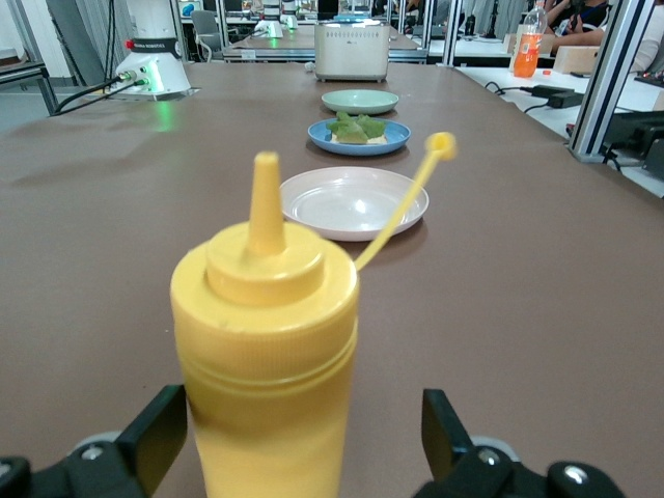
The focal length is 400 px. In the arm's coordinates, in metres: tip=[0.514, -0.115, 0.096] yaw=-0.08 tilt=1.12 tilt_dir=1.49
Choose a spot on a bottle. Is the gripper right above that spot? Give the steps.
Bottle: at (265, 342)
Spot straight below the gripper: (308, 396)
Gap right in the image ≈ -0.008 m
Gap up in the image ≈ -0.028 m, ignoring height (the point only appears above the landing spot because of the viewpoint)
Image right, in the arm's axes = (cos(yaw), sin(yaw)) = (cos(-0.08), sin(-0.08)) = (0.997, -0.080)
Image up, in the arm's axes = (-sin(yaw), cos(yaw)) = (0.080, 0.997)
Move = gap right × image right + gap up × image up = -0.008 × (0.997, -0.080) + (-0.028) × (0.080, 0.997) = (-0.010, -0.027) m
New position = tip + move = (0.514, -0.115) + (-0.010, -0.027) = (0.504, -0.142) m
Distance to move = √((-0.010)² + (-0.027)²) = 0.029 m
Lined up (within 0.02 m)? 0.029 ≥ 0.02, so no
